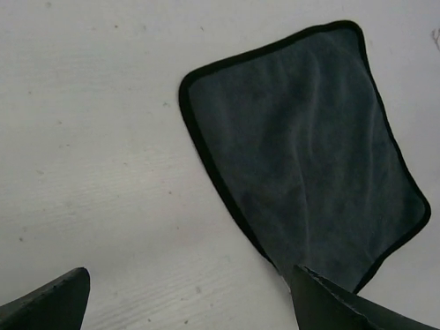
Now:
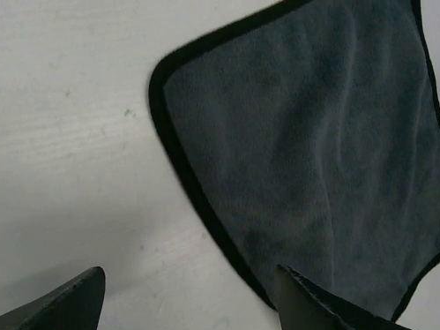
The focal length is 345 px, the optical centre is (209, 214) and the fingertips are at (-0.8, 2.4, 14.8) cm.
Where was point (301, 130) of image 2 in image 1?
[280, 127]
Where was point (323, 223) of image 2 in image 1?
[298, 191]
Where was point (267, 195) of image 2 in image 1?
[257, 167]
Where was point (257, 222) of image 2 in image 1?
[250, 185]
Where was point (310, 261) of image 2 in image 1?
[290, 219]
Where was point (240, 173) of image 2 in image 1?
[238, 150]
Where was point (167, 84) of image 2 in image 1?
[190, 88]
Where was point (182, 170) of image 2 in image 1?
[198, 143]
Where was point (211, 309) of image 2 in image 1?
[217, 244]
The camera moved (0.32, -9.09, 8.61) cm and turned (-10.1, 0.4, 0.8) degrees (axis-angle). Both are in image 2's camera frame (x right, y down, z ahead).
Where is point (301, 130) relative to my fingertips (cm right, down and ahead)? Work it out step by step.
Match in image 1: (280, 127)
Lens distortion: small
Without the rotation = (280, 127) rotated by (10.1, -0.4, -0.8) degrees = (280, 58)
Parallax in y = 58 - 130 = -72 px
Pixels from centre = 58 - 214 = -156 px
Depth = (focal length · move down - pixels from centre · move ahead) / parallax = (345 · (-9.09) - (-156) · 8.61) / (-72) = (-3136.05 - (-1343.16)) / (-72) = -1792.89 / (-72) = 24.9 cm
Right of the camera = (x - centre x) · depth / focal length = (301 - 209) · 24.9 / 345 = 6.6 cm
Down from the camera = (y - centre y) · depth / focal length = (130 - 214) · 24.9 / 345 = -6.1 cm
From the fingertips = (right, down, depth) - fingertips = (6.6, -6.1, 24.9) - (-0.8, 2.4, 14.8) = (7.4, -8.5, 10.1) cm
Would closing now pinch that exact spot? no
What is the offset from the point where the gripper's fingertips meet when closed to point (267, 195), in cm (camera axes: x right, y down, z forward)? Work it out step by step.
Match in image 1: (257, 167)
Lens distortion: small
Without the rotation = (257, 167) rotated by (10.1, -0.4, -0.8) degrees = (255, 102)
Parallax in y = 102 - 195 = -93 px
Pixels from centre = 102 - 214 = -112 px
Depth = (focal length · move down - pixels from centre · move ahead) / parallax = (345 · (-9.09) - (-112) · 8.61) / (-93) = (-3136.05 - (-964.32)) / (-93) = -2171.73 / (-93) = 23.4 cm
Right of the camera = (x - centre x) · depth / focal length = (267 - 209) · 23.4 / 345 = 3.9 cm
Down from the camera = (y - centre y) · depth / focal length = (195 - 214) · 23.4 / 345 = -1.3 cm
From the fingertips = (right, down, depth) - fingertips = (3.9, -1.3, 23.4) - (-0.8, 2.4, 14.8) = (4.7, -3.7, 8.6) cm
Would closing now pinch that exact spot? no
